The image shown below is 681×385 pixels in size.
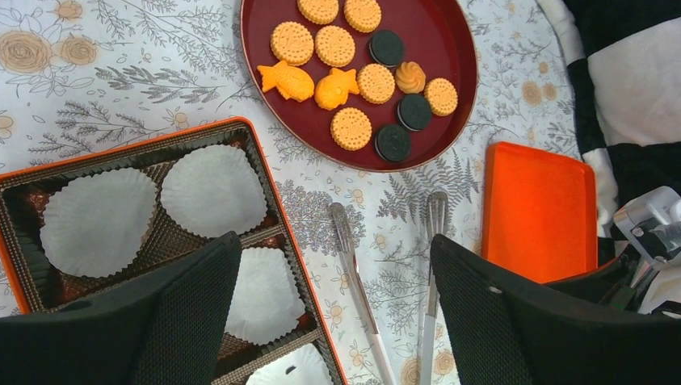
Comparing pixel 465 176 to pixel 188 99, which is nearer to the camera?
pixel 188 99

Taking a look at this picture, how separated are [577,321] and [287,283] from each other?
31.6cm

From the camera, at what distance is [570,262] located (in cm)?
50.9

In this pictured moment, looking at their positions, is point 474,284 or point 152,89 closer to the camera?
point 474,284

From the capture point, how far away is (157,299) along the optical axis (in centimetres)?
8.2

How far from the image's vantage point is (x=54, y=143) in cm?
30.6

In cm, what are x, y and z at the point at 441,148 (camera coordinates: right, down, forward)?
(12.2, -5.3, 42.1)

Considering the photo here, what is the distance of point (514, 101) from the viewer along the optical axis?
50.9cm

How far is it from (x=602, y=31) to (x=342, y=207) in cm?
46.7

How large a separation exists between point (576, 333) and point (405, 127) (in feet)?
1.26

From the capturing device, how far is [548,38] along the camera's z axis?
55.3 centimetres

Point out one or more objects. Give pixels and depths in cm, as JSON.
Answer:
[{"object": "dark red plate", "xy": [438, 35], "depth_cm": 46.9}, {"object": "cookies", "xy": [376, 83], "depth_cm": 41.0}]

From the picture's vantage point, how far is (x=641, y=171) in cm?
48.1

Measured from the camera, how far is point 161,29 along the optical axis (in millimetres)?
349

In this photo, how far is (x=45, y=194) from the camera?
0.29 meters

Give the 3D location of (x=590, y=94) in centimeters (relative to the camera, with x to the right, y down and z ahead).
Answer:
(39.5, -15.6, 54.3)

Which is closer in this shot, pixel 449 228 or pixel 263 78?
pixel 263 78

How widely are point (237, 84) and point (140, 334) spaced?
1.099ft
